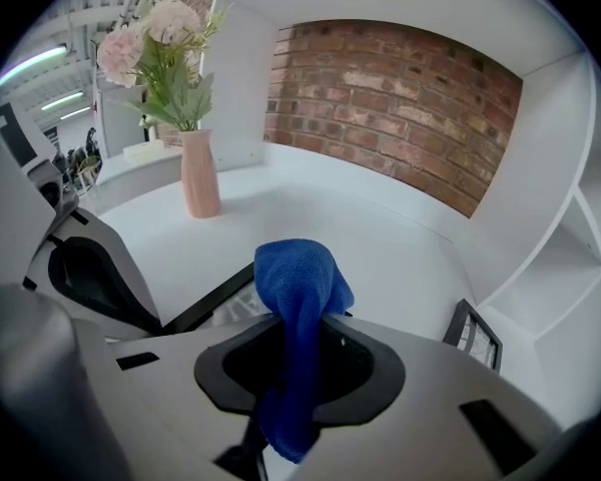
1. Locate a blue cloth with one point.
x=297, y=281
